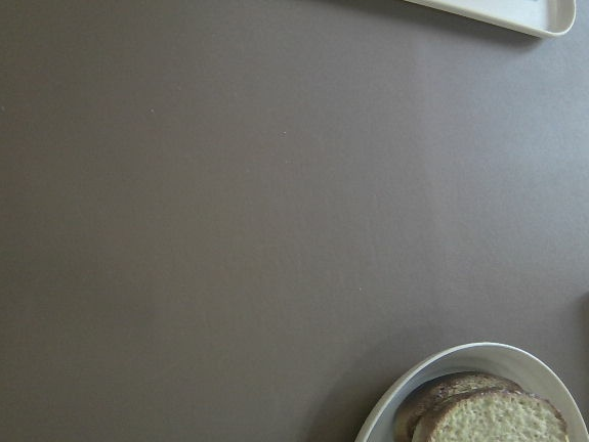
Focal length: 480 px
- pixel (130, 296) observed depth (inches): 9.6
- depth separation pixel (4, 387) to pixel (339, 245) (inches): 3.3
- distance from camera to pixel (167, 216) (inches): 10.1
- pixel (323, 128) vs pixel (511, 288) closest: pixel (323, 128)
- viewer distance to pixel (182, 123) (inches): 10.6
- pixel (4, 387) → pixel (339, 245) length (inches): 7.5
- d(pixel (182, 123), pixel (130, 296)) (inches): 3.9
